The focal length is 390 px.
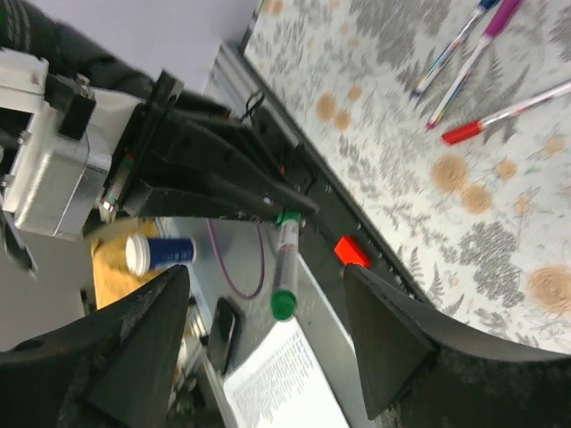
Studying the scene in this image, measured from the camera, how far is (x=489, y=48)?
1.268ft

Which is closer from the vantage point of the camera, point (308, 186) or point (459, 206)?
point (459, 206)

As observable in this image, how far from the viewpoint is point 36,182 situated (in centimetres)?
14.0

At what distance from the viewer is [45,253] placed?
7.019 feet

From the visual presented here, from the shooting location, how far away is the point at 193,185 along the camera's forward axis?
221 mm

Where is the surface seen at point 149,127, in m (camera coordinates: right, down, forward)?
(-0.068, -0.043, 0.188)

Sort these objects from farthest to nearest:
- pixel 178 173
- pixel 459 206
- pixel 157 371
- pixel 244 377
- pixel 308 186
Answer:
1. pixel 244 377
2. pixel 308 186
3. pixel 459 206
4. pixel 178 173
5. pixel 157 371

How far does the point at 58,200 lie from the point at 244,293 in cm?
62.1

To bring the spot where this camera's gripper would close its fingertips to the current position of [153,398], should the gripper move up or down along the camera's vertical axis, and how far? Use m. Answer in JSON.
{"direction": "down", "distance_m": 0.027}

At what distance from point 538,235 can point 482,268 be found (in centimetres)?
6.1

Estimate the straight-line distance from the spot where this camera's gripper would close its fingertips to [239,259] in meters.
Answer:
0.619

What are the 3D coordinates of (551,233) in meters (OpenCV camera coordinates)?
(0.236, 0.017, 0.350)

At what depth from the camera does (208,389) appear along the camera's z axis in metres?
0.907

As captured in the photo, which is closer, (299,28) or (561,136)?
(561,136)

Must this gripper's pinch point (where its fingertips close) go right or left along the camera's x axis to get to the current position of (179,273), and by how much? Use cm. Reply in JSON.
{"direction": "left", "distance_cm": 2.8}

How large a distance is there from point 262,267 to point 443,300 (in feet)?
1.116

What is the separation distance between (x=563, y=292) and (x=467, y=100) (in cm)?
20.4

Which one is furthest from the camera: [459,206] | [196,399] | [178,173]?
[196,399]

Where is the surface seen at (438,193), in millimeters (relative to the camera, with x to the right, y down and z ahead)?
(169, -22, 434)

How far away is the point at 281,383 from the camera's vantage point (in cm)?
65.7

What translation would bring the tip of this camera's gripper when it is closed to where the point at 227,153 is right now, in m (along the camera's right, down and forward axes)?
(-0.026, -0.054, 0.068)

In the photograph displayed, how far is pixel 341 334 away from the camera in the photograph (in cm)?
55.0

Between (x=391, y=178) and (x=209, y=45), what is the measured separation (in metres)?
0.517

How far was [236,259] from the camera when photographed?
763 mm

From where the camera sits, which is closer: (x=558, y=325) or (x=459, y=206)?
(x=558, y=325)

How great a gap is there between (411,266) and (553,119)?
20.4 centimetres

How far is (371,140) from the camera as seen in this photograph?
50.4 centimetres
